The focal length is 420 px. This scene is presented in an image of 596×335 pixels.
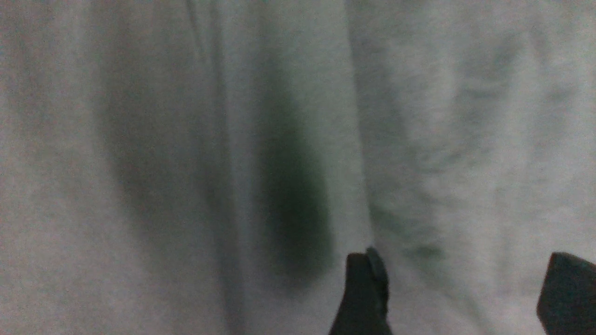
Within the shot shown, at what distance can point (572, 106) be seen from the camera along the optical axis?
179 millimetres

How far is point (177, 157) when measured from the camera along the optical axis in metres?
0.156

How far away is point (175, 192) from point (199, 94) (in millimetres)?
37

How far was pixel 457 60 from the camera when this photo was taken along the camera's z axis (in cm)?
17.2

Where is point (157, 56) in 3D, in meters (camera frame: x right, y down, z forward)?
(-0.055, -0.044, 0.156)

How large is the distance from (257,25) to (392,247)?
0.101m

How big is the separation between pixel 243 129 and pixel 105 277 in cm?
7.2

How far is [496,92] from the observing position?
0.572 ft

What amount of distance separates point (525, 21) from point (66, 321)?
0.212 meters

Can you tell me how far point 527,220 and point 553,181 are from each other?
20 millimetres

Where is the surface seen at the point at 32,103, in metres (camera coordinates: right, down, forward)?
(-0.096, -0.025, 0.149)

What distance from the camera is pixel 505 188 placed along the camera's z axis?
174 mm

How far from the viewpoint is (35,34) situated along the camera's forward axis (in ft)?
0.491

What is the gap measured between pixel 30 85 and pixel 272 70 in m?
0.085

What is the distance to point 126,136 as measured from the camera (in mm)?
153

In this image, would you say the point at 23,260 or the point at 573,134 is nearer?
the point at 23,260

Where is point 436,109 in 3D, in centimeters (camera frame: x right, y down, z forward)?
(5.2, -2.6, 17.0)

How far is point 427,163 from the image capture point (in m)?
0.169

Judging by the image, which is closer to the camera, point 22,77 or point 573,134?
point 22,77

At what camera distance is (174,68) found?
15.7 centimetres
